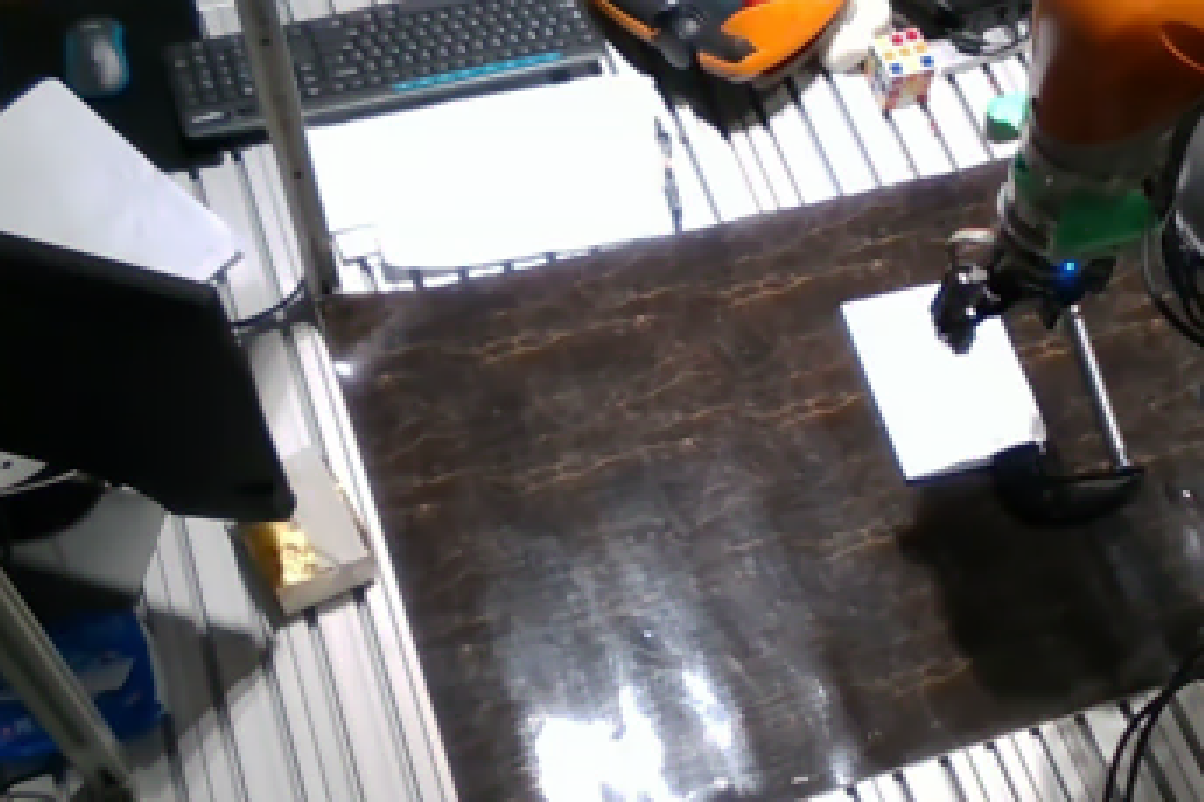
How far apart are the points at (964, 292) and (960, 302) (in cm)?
1.4
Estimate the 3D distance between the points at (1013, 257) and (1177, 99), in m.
0.232
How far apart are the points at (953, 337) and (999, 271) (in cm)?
8.9
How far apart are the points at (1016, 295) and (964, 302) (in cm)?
4.3
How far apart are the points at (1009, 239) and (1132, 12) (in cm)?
27.6
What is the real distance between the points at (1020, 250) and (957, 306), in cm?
7.3
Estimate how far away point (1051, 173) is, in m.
1.100
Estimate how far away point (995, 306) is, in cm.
126.2
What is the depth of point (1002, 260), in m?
1.224
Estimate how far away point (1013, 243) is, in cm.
120.1
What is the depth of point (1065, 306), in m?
1.320
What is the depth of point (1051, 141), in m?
1.074
